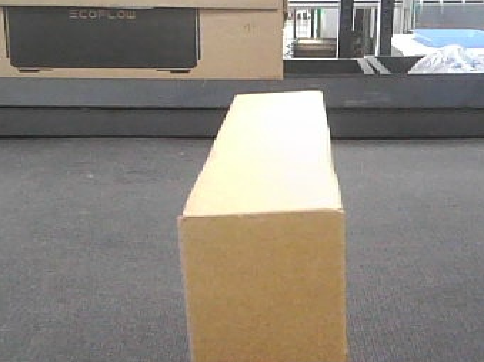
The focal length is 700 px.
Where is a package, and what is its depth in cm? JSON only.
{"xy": [261, 244], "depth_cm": 22.9}
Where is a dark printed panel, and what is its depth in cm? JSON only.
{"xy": [103, 40], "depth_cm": 92.1}
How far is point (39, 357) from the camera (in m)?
0.43
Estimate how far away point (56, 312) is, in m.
0.48
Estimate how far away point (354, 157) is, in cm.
85.0
